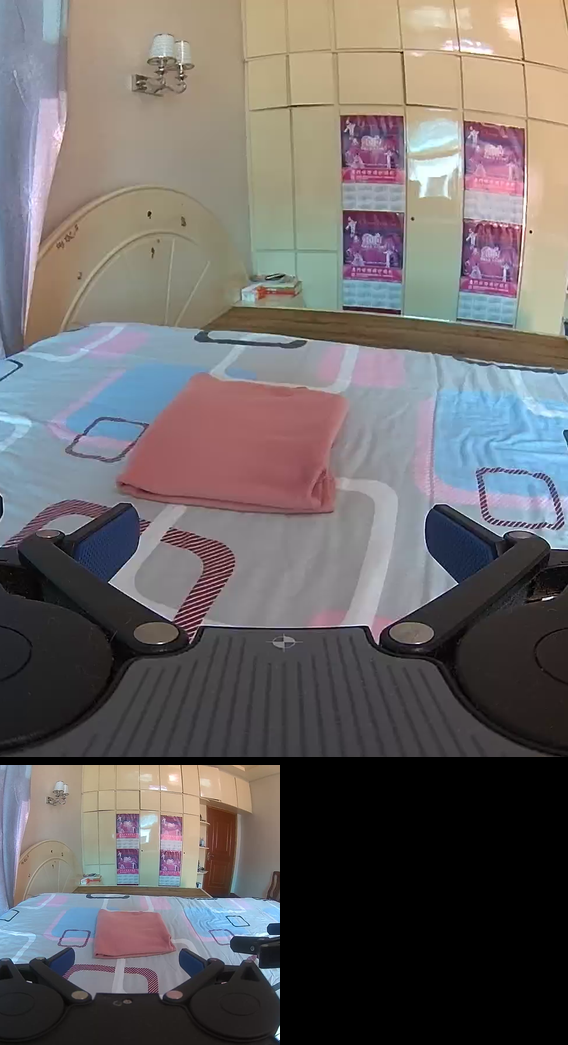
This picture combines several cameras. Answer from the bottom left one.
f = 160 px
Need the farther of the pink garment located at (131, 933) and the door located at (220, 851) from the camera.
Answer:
door
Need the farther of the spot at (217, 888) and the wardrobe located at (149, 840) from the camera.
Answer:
spot at (217, 888)
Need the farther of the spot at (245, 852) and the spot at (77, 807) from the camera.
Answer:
spot at (245, 852)
